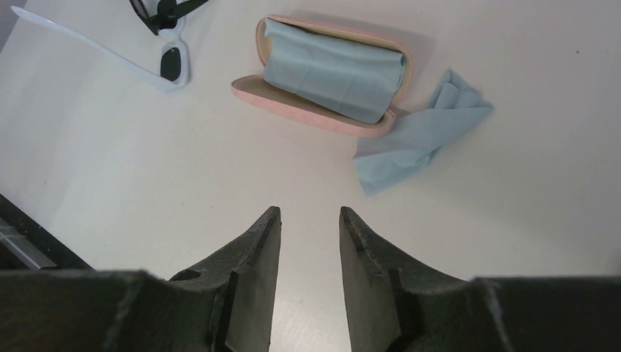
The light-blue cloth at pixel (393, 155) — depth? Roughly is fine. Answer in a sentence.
From the viewpoint of this photo, the light-blue cloth at pixel (393, 155) is 11 in away.
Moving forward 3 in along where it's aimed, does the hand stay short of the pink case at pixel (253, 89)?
yes
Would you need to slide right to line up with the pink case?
no
